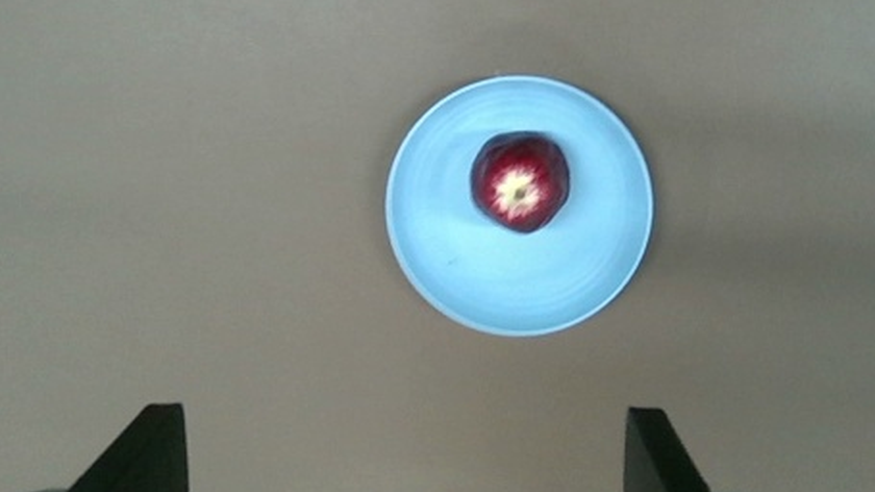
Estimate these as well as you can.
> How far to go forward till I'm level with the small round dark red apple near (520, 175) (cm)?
about 33.9 cm
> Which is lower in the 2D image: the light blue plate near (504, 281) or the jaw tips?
the jaw tips
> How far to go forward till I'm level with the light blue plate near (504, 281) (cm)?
about 42.5 cm
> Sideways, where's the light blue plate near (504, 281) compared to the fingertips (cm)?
right 5.1 cm
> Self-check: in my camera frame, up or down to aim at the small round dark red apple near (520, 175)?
up
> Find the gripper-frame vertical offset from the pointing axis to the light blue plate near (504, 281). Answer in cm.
down 6.4 cm
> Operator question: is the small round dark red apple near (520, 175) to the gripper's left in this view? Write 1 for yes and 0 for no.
0
